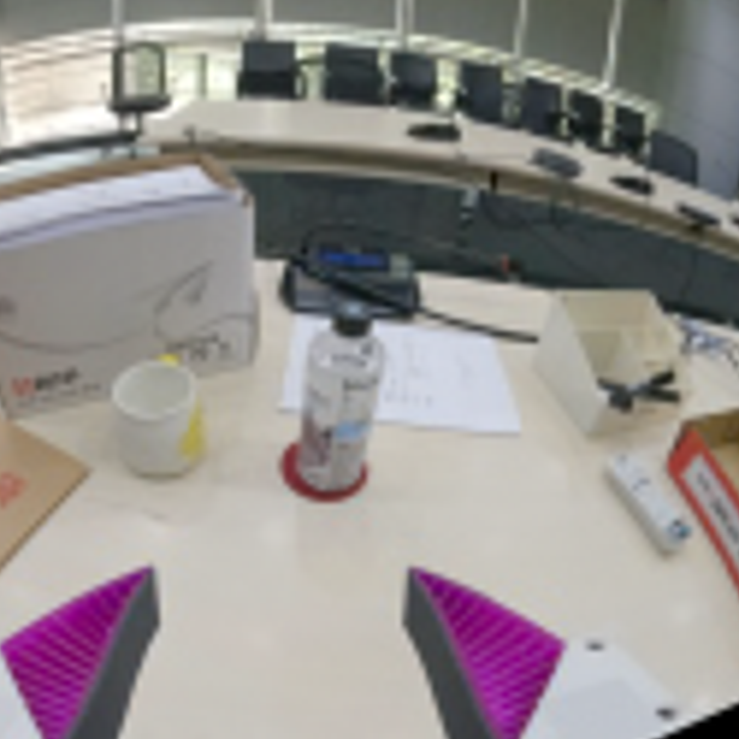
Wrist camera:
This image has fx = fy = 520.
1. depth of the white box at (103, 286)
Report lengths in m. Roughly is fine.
0.46 meters
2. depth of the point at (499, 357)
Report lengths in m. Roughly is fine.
0.73 meters
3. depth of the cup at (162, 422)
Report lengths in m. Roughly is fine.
0.44 meters
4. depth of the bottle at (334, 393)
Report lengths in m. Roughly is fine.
0.42 meters
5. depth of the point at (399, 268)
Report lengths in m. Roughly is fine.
0.81 meters
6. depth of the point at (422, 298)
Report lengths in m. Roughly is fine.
0.83 meters
